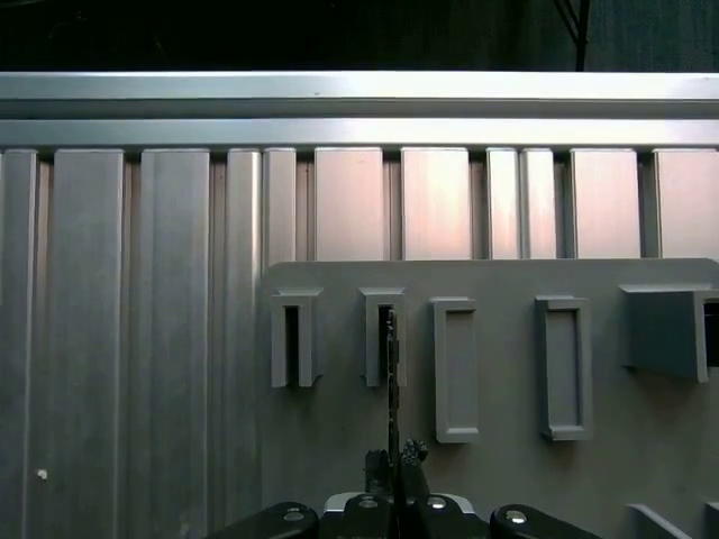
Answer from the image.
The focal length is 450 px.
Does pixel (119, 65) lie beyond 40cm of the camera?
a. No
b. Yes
b.

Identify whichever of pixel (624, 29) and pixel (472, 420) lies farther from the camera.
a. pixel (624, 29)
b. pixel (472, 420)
a.

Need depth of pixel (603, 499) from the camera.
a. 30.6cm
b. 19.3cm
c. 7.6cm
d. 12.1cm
b.

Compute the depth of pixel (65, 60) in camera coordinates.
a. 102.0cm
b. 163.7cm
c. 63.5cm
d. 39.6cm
a.

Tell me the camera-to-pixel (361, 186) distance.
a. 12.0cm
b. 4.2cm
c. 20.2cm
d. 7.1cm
c.

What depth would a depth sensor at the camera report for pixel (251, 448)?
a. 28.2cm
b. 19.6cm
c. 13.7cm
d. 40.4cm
b.

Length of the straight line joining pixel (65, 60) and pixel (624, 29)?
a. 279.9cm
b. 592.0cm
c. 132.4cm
c.

